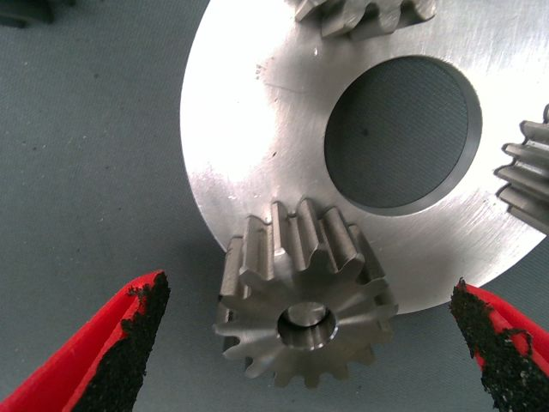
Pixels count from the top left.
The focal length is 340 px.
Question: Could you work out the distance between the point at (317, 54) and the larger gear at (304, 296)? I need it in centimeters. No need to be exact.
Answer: ~7 centimeters

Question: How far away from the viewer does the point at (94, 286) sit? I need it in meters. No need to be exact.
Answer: Maybe 0.13 meters.

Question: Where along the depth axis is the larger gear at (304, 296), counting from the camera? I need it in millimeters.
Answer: It's about 88 millimeters away.

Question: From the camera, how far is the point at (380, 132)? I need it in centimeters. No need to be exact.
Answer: Looks like 11 centimeters.

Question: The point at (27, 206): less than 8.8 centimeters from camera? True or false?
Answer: false

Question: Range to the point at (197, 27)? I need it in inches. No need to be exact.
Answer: It's 4 inches away.

